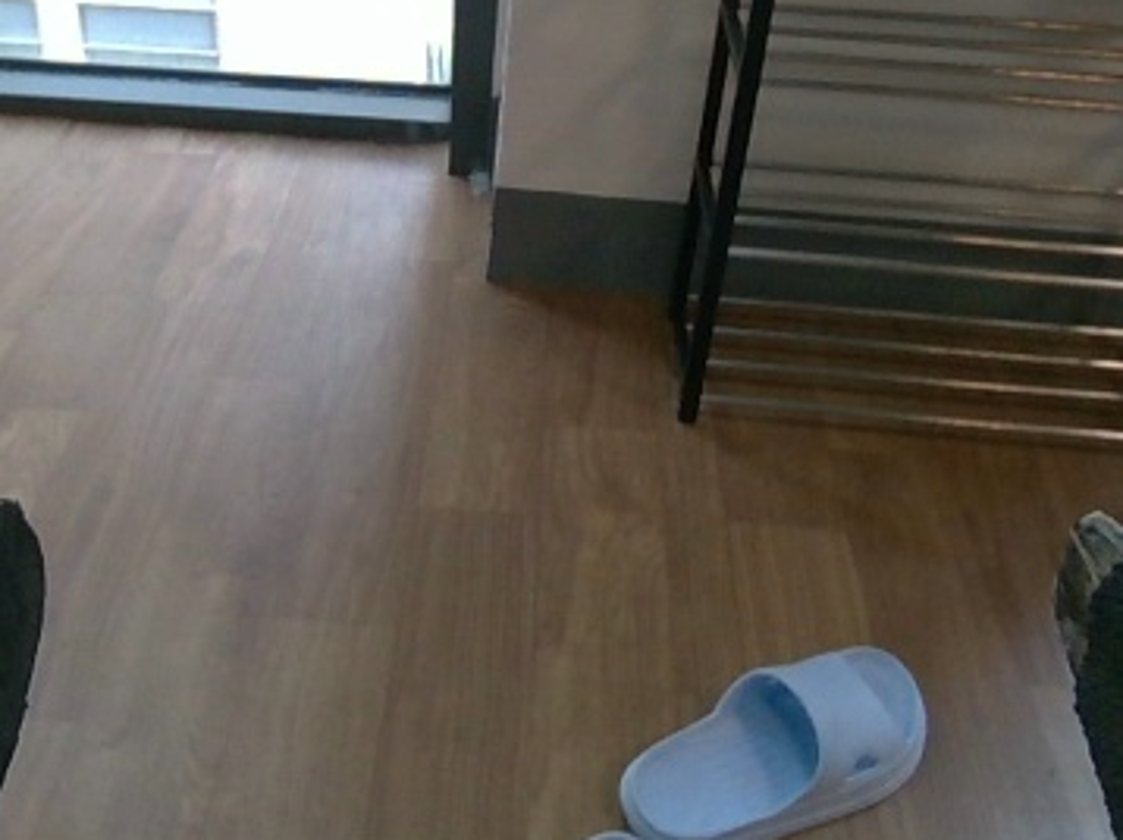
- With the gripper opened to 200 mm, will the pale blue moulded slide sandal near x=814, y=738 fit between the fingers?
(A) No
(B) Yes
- B
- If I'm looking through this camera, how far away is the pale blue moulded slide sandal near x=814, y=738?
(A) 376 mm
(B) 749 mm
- B
